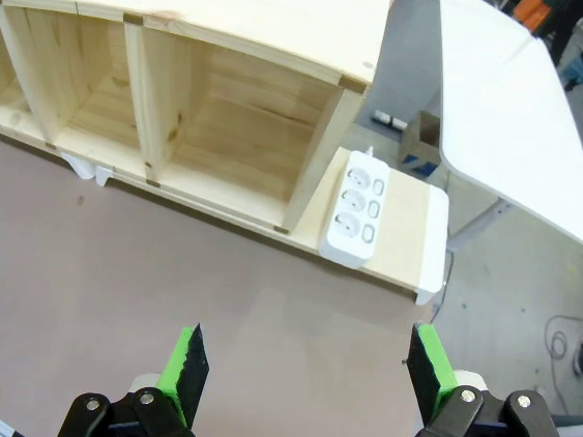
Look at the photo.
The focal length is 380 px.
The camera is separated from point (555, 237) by 203.0 cm.
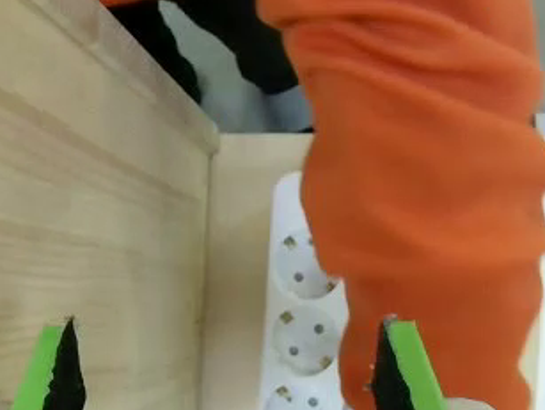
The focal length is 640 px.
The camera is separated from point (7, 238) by 16.9 cm.
